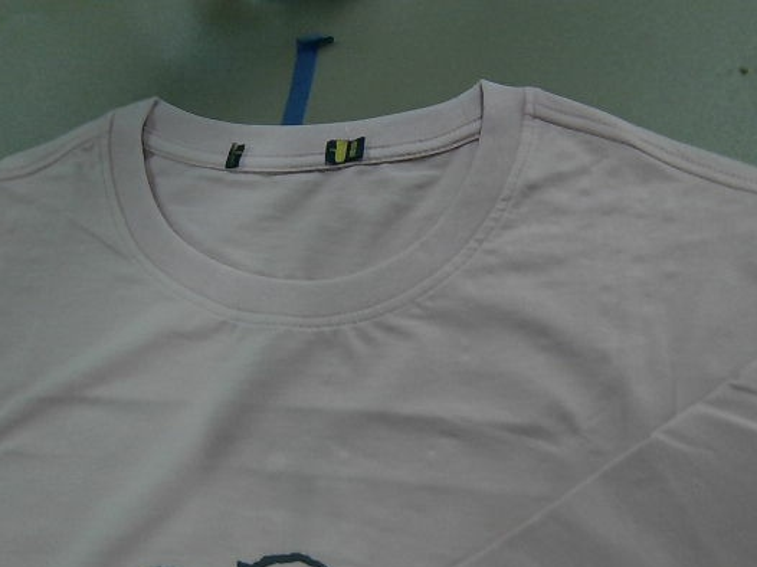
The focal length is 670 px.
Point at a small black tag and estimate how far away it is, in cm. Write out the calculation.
Position in the image: (343, 150)
Edge pixels: (326, 152), (363, 149)
Span in the image = √((363 - 326)² + (152 - 149)²) = 37 px
Physical span ≈ 1.6 cm
Distance from the camera = focal length × physical span / span in the image = 670 × 1.6 / 37 = 29.0 cm
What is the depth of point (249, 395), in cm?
25.8
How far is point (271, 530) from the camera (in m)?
0.24
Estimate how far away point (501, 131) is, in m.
0.27
